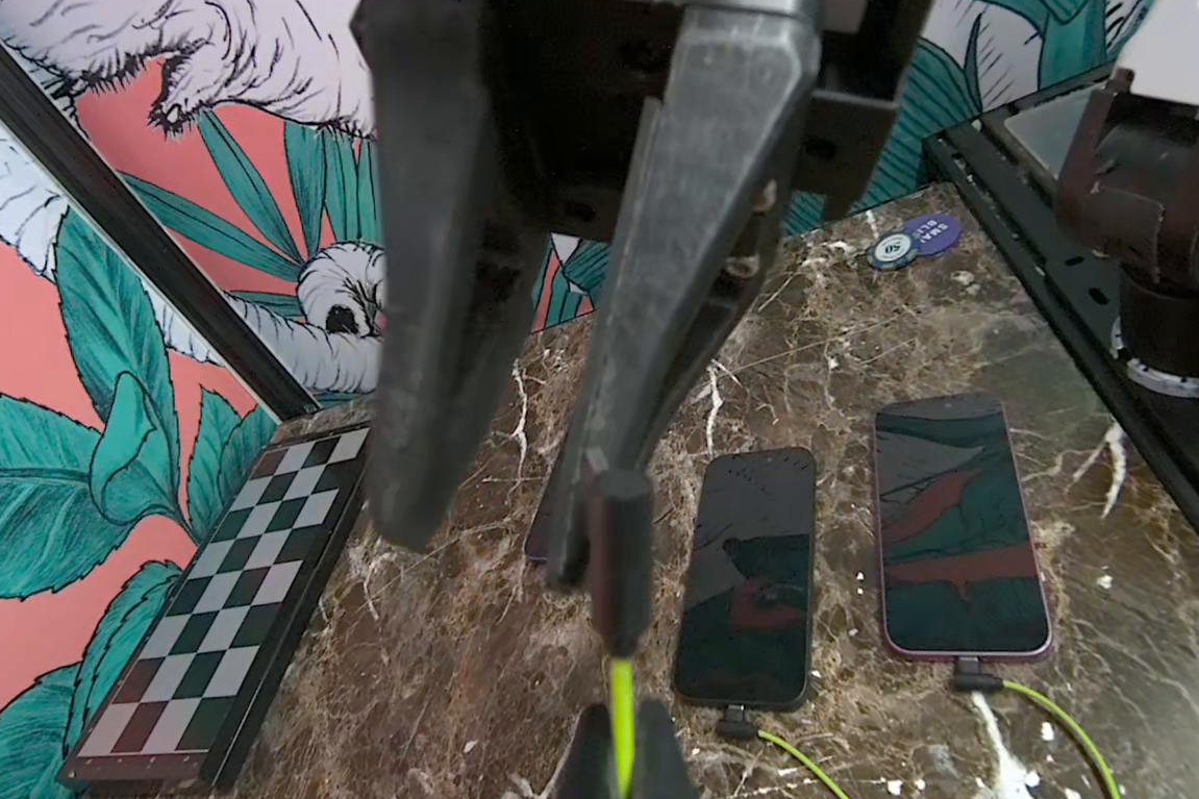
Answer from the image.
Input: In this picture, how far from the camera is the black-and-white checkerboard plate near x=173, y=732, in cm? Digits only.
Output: 46
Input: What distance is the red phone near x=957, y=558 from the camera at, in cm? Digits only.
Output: 35
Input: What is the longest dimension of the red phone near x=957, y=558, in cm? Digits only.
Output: 14
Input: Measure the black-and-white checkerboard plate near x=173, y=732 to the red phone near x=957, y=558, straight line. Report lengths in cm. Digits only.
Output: 50
